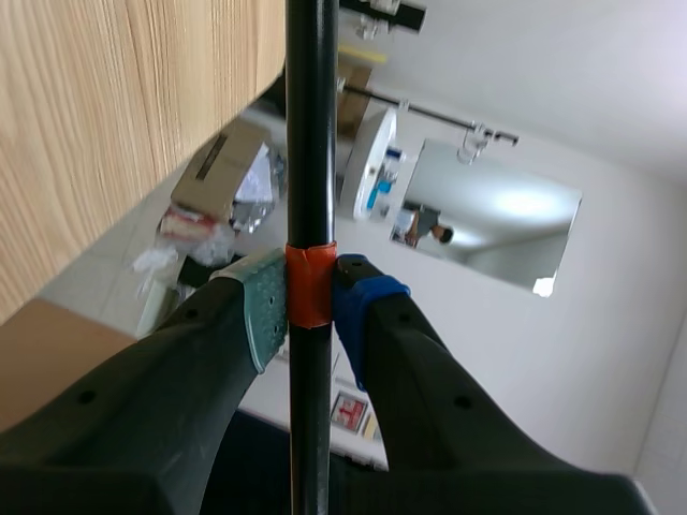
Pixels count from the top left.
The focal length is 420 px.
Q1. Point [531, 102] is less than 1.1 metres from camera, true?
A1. no

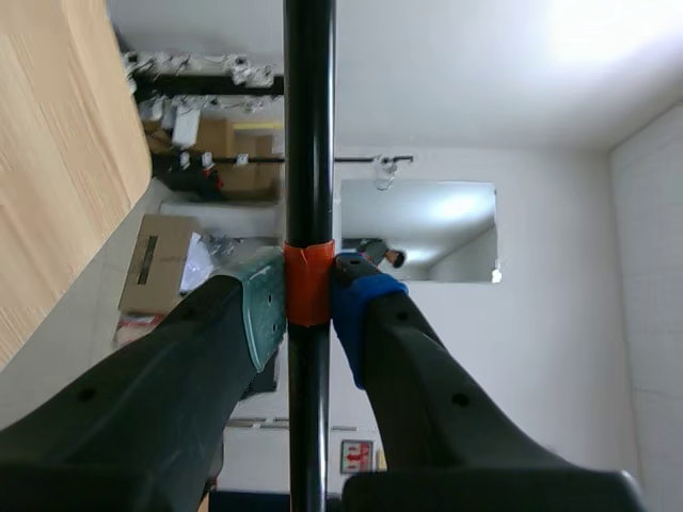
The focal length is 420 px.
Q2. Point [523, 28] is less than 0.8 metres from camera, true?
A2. no

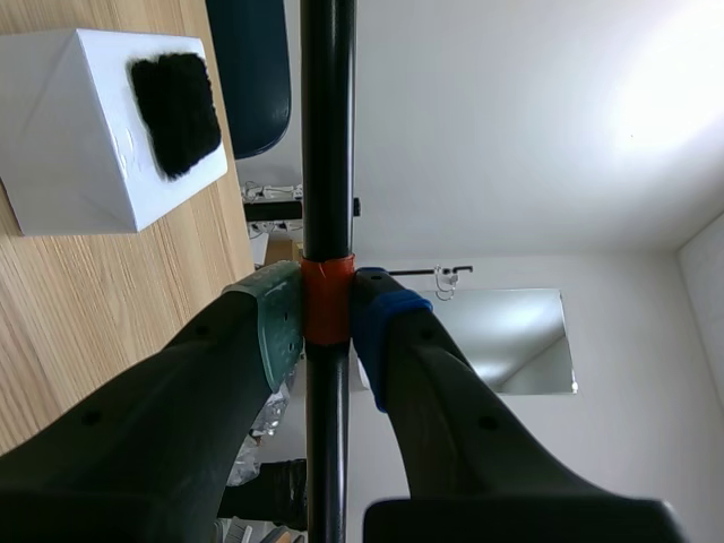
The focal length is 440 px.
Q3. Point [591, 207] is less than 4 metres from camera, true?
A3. yes

